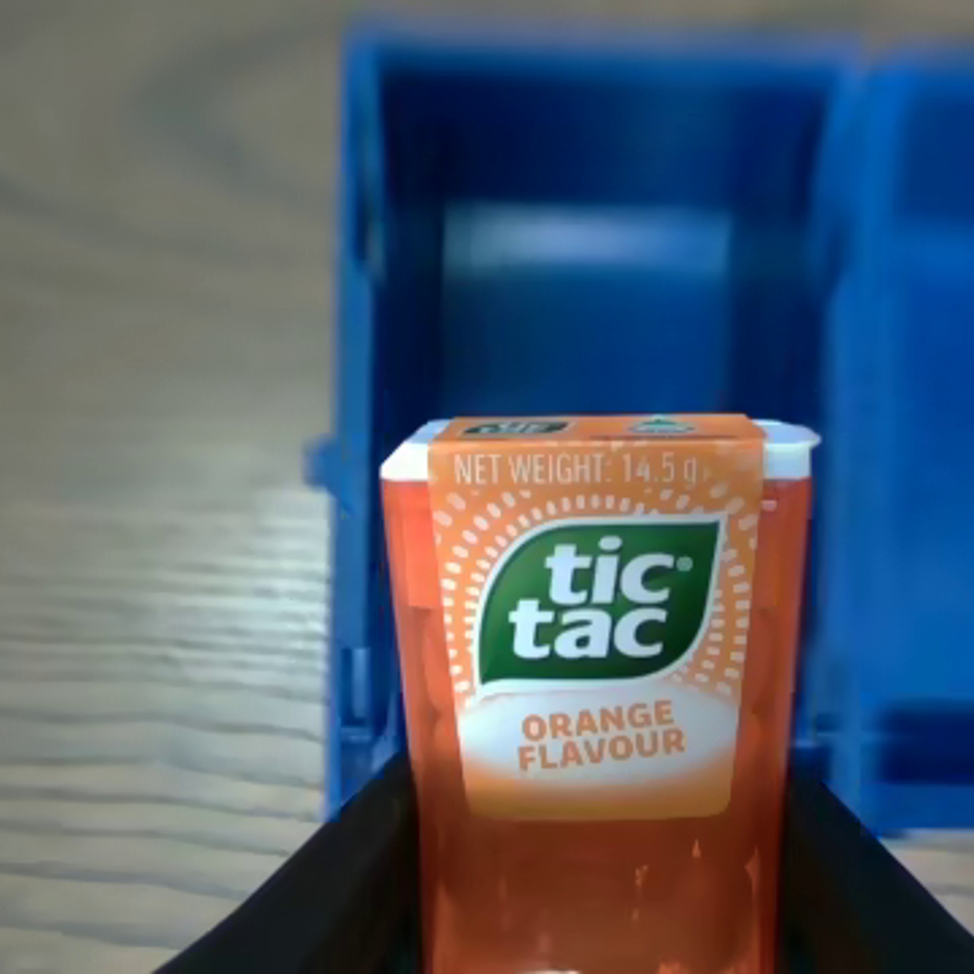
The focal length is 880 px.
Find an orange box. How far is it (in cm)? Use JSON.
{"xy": [596, 531], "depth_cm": 7.5}
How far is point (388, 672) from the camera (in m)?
0.166
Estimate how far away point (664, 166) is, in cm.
21.0
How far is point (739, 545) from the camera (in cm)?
7.5
